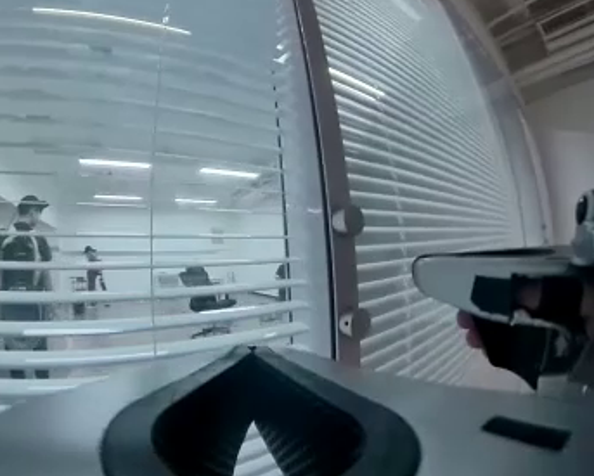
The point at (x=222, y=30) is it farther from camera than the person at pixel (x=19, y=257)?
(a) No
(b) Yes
b
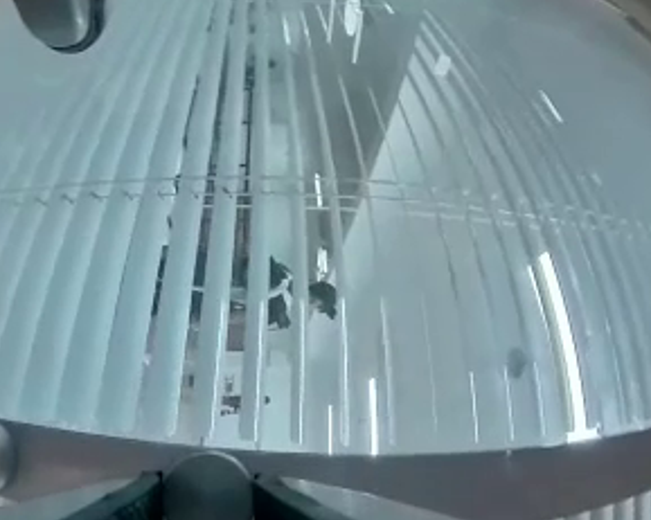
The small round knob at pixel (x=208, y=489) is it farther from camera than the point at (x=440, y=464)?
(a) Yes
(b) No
b
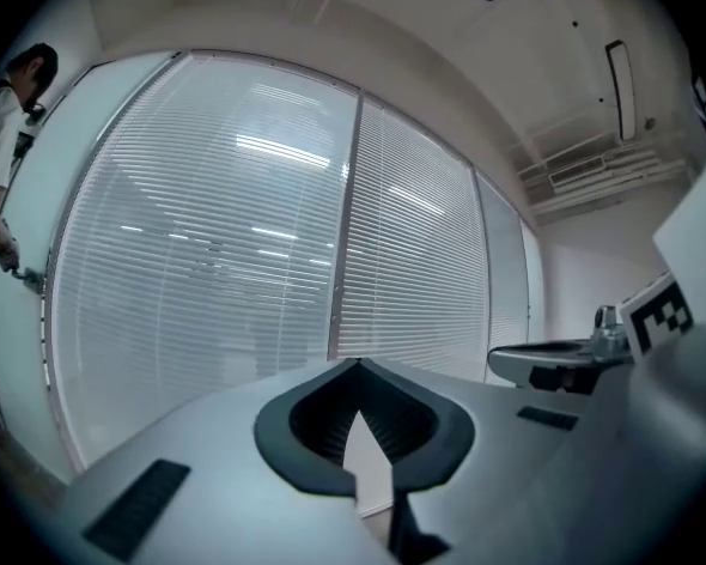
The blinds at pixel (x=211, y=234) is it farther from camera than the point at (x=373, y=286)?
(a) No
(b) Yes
a
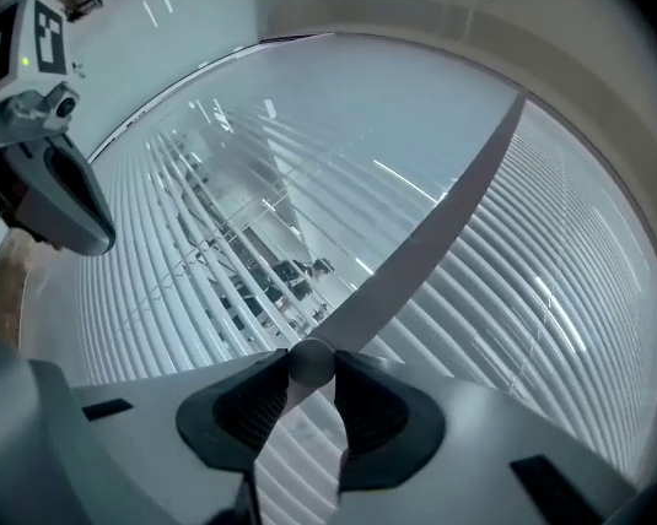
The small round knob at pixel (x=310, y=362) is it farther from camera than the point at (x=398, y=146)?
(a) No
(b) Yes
a
